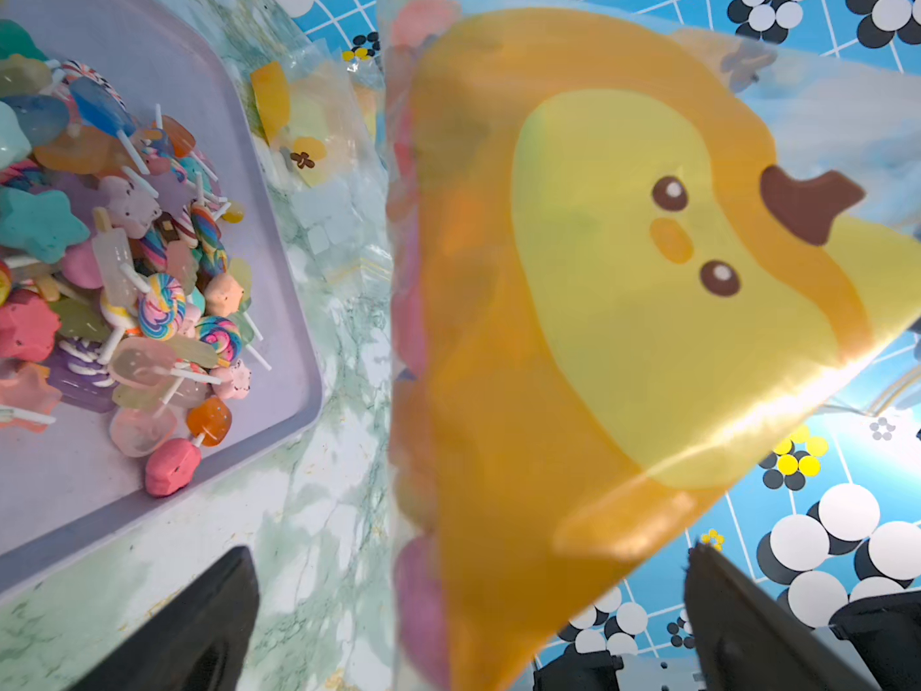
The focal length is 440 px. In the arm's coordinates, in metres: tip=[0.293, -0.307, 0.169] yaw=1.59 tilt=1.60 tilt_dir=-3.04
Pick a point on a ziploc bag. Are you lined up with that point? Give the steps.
Ziploc bag: at (666, 195)
Going straight down, the gripper lands: left of the picture
Offset right in the picture ≈ -0.048 m (measured in the arm's xy plane; from this camera angle, the point appears right of the landing spot)
Offset up in the picture ≈ 0.032 m
Picture right, in the arm's axes = (cos(yaw), sin(yaw)) = (cos(1.59), sin(1.59)) = (-0.019, 1.000)
Picture up, in the arm's axes = (-sin(yaw), cos(yaw)) = (-1.000, -0.019)
Move = offset right · picture right + offset up · picture up = -0.048 · (-0.019, 1.000) + 0.032 · (-1.000, -0.019) = (-0.031, -0.049) m
New position = tip + move = (0.293, -0.307) + (-0.031, -0.049) = (0.262, -0.356) m
Length of the move = √((-0.031)² + (-0.049)²) = 0.058 m
Lined up (within 0.02 m)? 0.058 ≥ 0.02, so no
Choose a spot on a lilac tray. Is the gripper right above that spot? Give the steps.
Lilac tray: at (30, 497)
Going straight down, the gripper lands: left of the picture
Offset right in the picture ≈ -0.030 m (measured in the arm's xy plane; from this camera angle, the point appears right of the landing spot)
Offset up in the picture ≈ 0.051 m
Picture right, in the arm's axes = (cos(yaw), sin(yaw)) = (cos(1.59), sin(1.59)) = (-0.019, 1.000)
Picture up, in the arm's axes = (-sin(yaw), cos(yaw)) = (-1.000, -0.019)
Move = offset right · picture right + offset up · picture up = -0.030 · (-0.019, 1.000) + 0.051 · (-1.000, -0.019) = (-0.050, -0.031) m
New position = tip + move = (0.293, -0.307) + (-0.050, -0.031) = (0.243, -0.338) m
Length of the move = √((-0.050)² + (-0.031)²) = 0.059 m
Lined up (within 0.02 m)? 0.059 ≥ 0.02, so no
